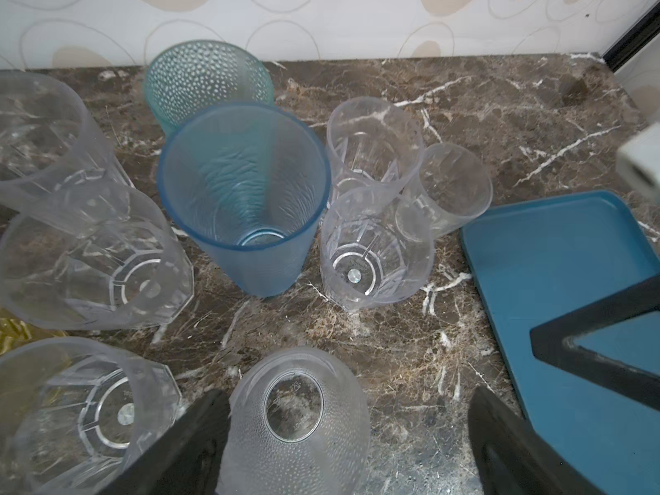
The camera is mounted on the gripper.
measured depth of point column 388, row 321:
26.9 centimeters.
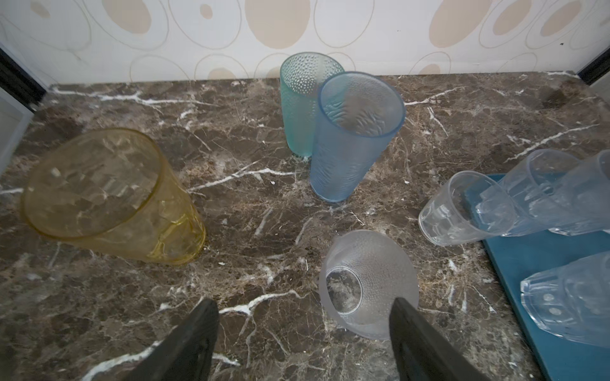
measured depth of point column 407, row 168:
34.7 centimeters.
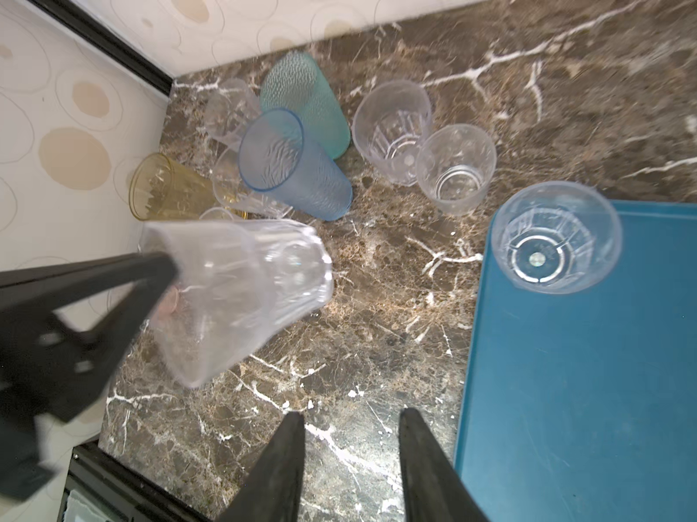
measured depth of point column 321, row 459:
37.4 centimeters.
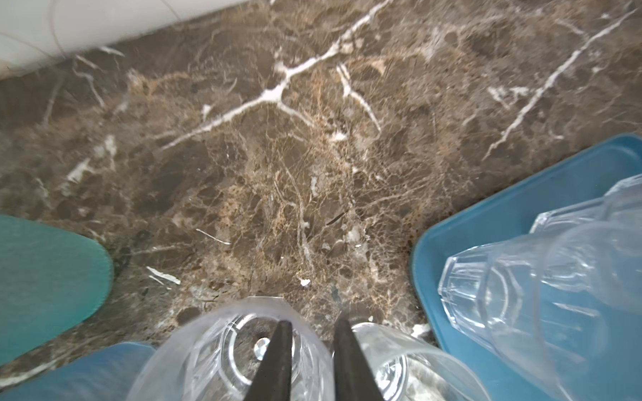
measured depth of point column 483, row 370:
18.7 centimeters.
